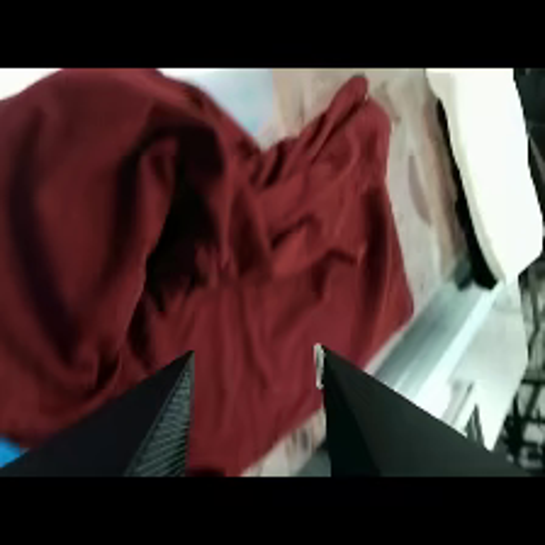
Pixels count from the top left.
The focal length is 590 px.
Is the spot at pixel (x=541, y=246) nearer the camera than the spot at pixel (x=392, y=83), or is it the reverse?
the spot at pixel (x=392, y=83)
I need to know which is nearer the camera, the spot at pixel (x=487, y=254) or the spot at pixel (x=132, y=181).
the spot at pixel (x=132, y=181)
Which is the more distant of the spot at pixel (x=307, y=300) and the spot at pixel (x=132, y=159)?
the spot at pixel (x=307, y=300)
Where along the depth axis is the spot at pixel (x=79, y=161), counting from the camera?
36.7 centimetres
